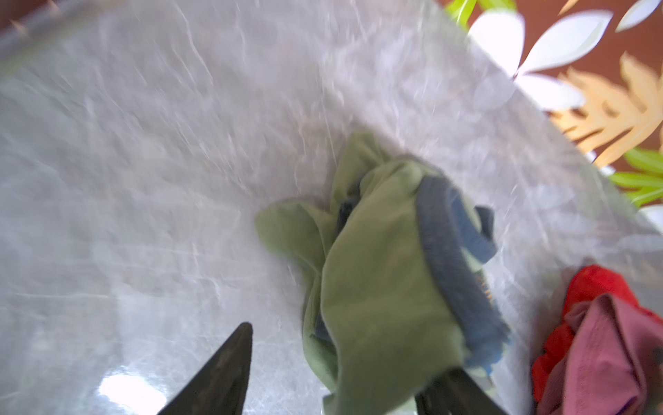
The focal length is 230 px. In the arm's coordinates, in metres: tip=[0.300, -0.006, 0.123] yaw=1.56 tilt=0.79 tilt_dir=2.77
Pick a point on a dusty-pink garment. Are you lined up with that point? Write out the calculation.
Dusty-pink garment: pixel (599, 379)
Spot straight below the gripper: (281, 304)
Offset right in the image ≈ 0.293 m
Offset up in the image ≈ -0.069 m
Image right, in the arm's axes = (cos(yaw), sin(yaw)) = (cos(1.56), sin(1.56)) = (0.011, 1.000)
Image up, in the arm's axes = (-sin(yaw), cos(yaw)) = (-1.000, 0.011)
Move = offset right · image right + offset up · image up = 0.293 · (0.011, 1.000) + (-0.069) · (-1.000, 0.011) = (0.072, 0.292) m
New position = tip + move = (0.300, -0.006) + (0.072, 0.292) = (0.372, 0.286) m
Distance to move = √(0.072² + 0.292²) = 0.301 m
Lined up (within 0.02 m)? 0.301 ≥ 0.02, so no
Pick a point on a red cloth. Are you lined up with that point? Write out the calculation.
Red cloth: pixel (595, 281)
Spot straight below the gripper: (281, 304)
Offset right in the image ≈ 0.434 m
Offset up in the image ≈ 0.011 m
Image right, in the arm's axes = (cos(yaw), sin(yaw)) = (cos(1.56), sin(1.56)) = (0.011, 1.000)
Image up, in the arm's axes = (-sin(yaw), cos(yaw)) = (-1.000, 0.011)
Move = offset right · image right + offset up · image up = 0.434 · (0.011, 1.000) + 0.011 · (-1.000, 0.011) = (-0.006, 0.434) m
New position = tip + move = (0.300, -0.006) + (-0.006, 0.434) = (0.294, 0.428) m
Distance to move = √((-0.006)² + 0.434²) = 0.434 m
Lined up (within 0.02 m)? 0.434 ≥ 0.02, so no
